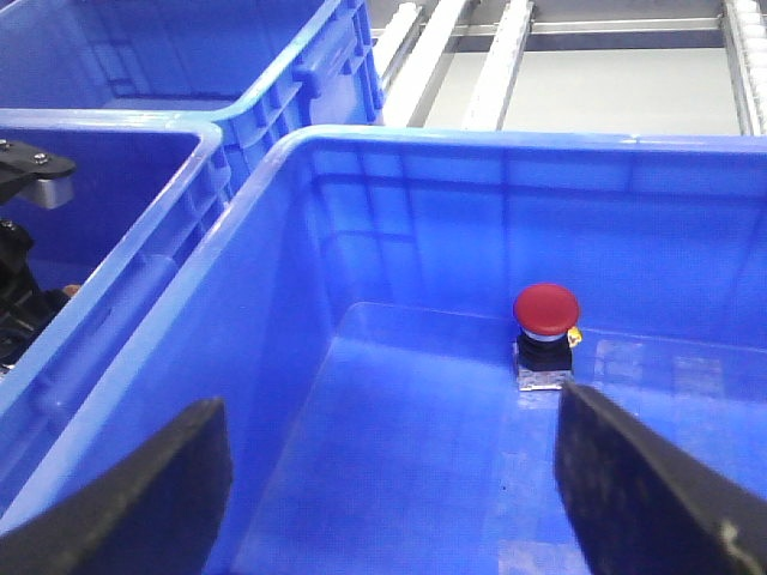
Prompt: Exercise: find the lateral displacement from the fingertips to the red button near (547, 310). Use inches.
Response: 3.8 right

Prompt: how far forward along the approach axis is the blue crate near (342, 308) relative to the finger tips
Use inches. Leave out the unit.
Response: 12.5

Prompt: How far forward of the tool tip is the red button near (547, 310), along the tool axis, in inches? Leave out the unit.
Response: 8.5

